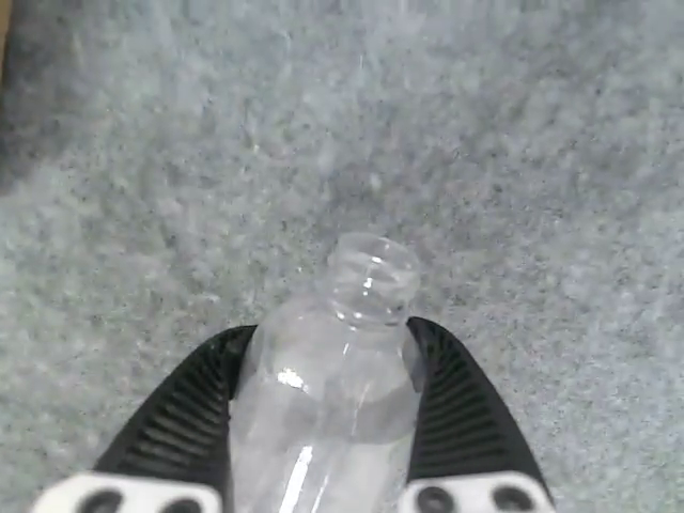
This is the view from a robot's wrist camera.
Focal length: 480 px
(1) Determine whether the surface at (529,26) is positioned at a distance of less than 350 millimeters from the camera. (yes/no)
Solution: Yes
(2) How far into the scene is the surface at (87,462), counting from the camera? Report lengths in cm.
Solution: Its depth is about 17.4 centimeters.
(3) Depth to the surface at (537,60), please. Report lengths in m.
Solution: 0.149 meters, roughly.
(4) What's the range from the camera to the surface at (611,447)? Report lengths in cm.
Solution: Around 19.2 centimeters.
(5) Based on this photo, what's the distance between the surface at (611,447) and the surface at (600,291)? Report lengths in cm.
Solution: Around 6.8 centimeters.
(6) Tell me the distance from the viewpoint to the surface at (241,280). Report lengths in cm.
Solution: It's about 15.8 centimeters away.
